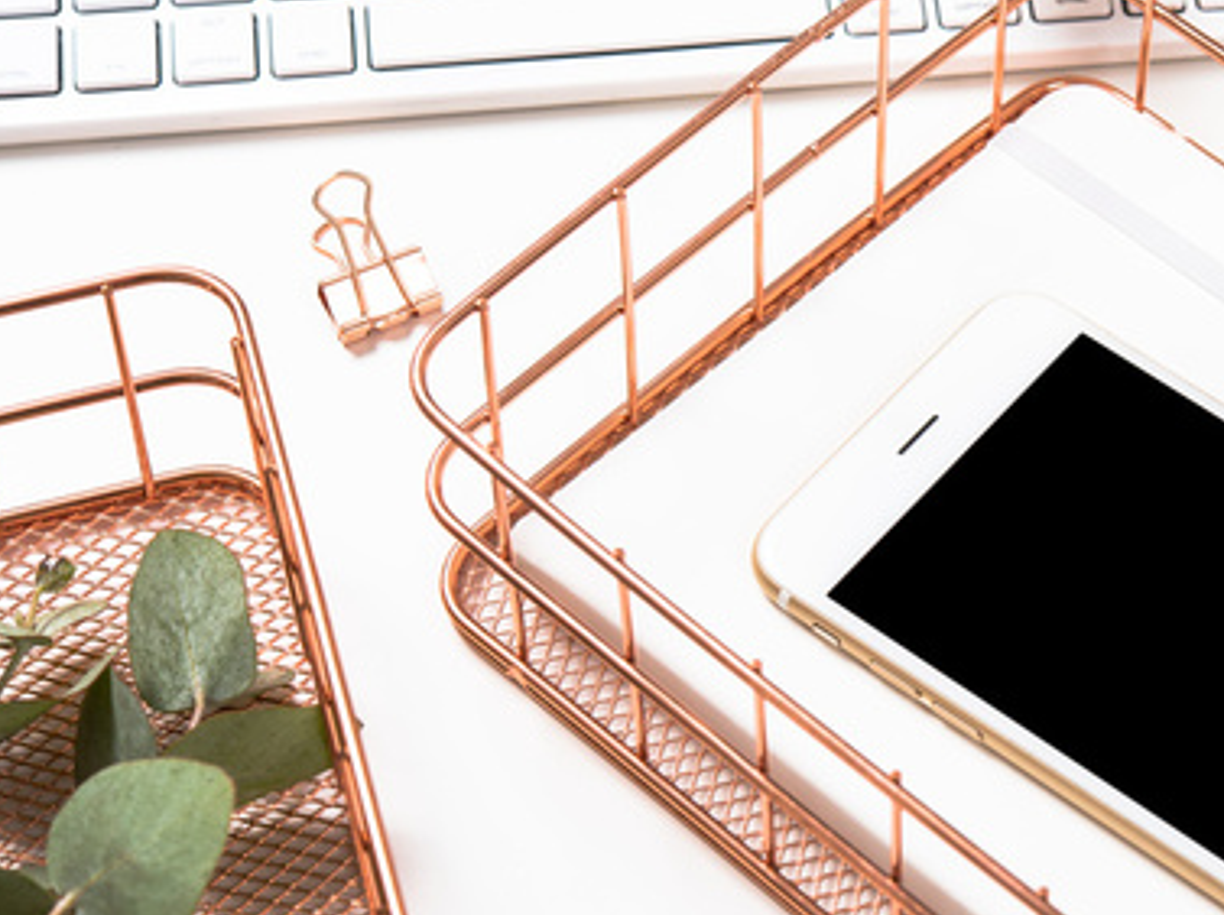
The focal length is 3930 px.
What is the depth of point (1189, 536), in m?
0.64
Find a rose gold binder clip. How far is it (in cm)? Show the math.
Position in the image: (368, 267)
Edge pixels: (329, 180), (394, 326)
Size in the image = sqrt((394 - 329)^2 + (326 - 180)^2) = 160 px
Physical size: about 2.8 cm
Distance = focal length * physical size / size in the image = 3930 * 2.8 / 160 = 68.8 cm
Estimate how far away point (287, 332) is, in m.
0.70
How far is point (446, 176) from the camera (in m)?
0.71
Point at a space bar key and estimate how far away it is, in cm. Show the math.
Position in the image: (589, 17)
Edge pixels: (368, 34), (826, 1)
Size in the image = sqrt((826 - 368)^2 + (34 - 1)^2) = 459 px
Physical size: about 8.4 cm
Distance = focal length * physical size / size in the image = 3930 * 8.4 / 459 = 71.9 cm
